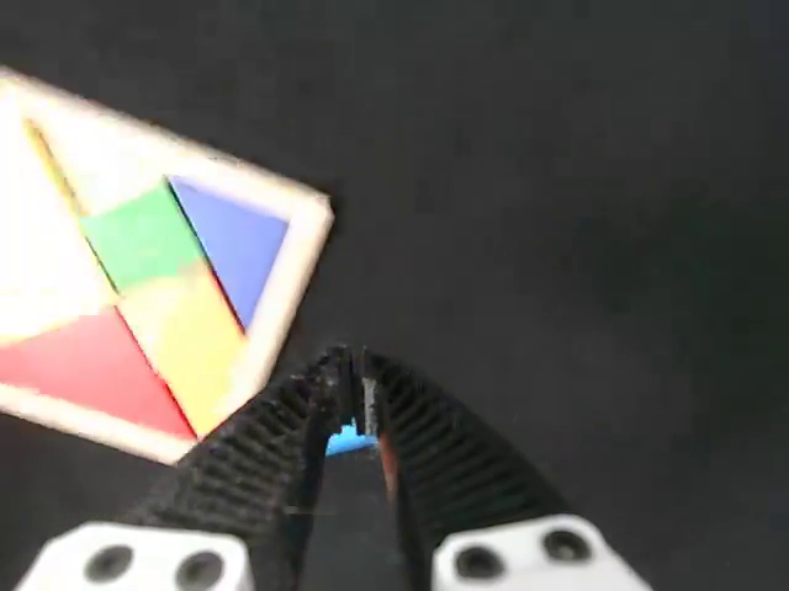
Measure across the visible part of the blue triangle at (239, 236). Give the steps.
Physical size ≈ 2.9 cm
Opposite edges: (206, 254), (278, 217)
Size in pixels = √((278 − 206)² + (254 − 217)²) = 81 px
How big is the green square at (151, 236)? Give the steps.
Physical size ≈ 3.6 cm
Opposite edges: (98, 259), (187, 221)
Size in pixels = √((187 − 98)² + (259 − 221)²) = 97 px
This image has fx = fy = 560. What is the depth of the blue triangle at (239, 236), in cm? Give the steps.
Depth = focal length × physical size / size in pixels = 560 × 2.9 / 81 = 20.0 cm
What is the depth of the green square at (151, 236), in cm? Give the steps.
Depth = focal length × physical size / size in pixels = 560 × 3.6 / 97 = 20.8 cm
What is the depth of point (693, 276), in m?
0.220
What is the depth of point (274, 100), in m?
0.196
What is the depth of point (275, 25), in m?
0.190
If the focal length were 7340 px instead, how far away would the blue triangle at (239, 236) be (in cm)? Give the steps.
Depth = focal length × physical size / size in pixels = 7340 × 2.9 / 81 = 262.8 cm
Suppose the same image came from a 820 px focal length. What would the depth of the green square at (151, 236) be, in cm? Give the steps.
Depth = focal length × physical size / size in pixels = 820 × 3.6 / 97 = 30.4 cm
